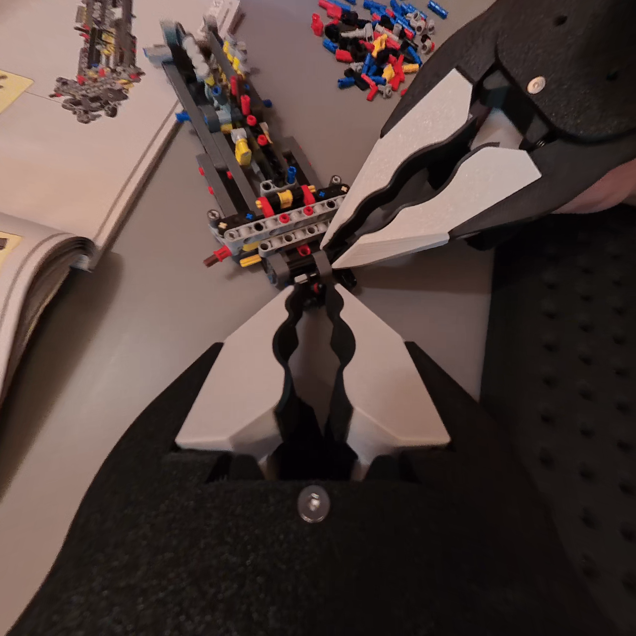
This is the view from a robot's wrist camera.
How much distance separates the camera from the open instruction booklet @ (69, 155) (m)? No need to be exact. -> 0.17
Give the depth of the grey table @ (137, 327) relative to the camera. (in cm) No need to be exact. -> 15
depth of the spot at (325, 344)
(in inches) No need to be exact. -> 7
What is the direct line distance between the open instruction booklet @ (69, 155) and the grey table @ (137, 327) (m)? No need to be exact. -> 0.13
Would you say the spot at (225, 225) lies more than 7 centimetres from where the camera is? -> yes
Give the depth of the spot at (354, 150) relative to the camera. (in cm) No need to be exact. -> 21
